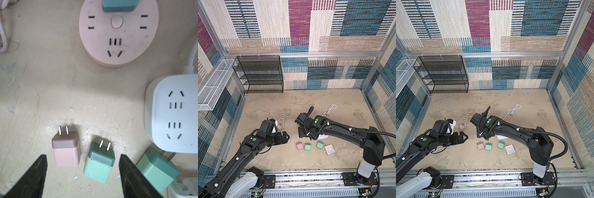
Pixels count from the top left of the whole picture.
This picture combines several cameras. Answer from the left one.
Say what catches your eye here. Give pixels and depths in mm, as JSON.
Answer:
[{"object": "pink plug", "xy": [65, 150], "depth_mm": 179}, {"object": "white plug", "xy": [193, 190], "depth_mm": 188}, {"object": "green plug", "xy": [98, 163], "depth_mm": 180}, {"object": "round pink strip", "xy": [116, 54], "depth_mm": 157}, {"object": "square white strip", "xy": [191, 113], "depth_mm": 167}]

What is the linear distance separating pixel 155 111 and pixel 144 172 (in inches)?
3.51

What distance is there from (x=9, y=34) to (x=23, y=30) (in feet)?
0.091

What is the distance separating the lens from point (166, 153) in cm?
19.6

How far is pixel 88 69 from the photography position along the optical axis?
189 millimetres

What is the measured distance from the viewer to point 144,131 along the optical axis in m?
0.202

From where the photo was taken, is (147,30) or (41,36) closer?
(147,30)

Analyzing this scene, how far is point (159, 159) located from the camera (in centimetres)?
18.0

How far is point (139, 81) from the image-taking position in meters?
0.191

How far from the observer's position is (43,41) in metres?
0.183

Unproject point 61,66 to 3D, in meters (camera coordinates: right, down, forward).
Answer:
(-0.064, -0.052, 0.188)

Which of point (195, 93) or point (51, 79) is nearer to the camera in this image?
point (195, 93)

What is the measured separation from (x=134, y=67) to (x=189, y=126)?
0.102m

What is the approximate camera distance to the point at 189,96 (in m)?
0.164

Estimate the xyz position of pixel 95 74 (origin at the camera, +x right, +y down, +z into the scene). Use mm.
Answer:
(-7, -37, 190)

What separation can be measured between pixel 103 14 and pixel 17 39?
15.0 centimetres

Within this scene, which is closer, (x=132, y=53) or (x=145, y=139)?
(x=132, y=53)

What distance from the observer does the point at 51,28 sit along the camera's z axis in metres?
0.180
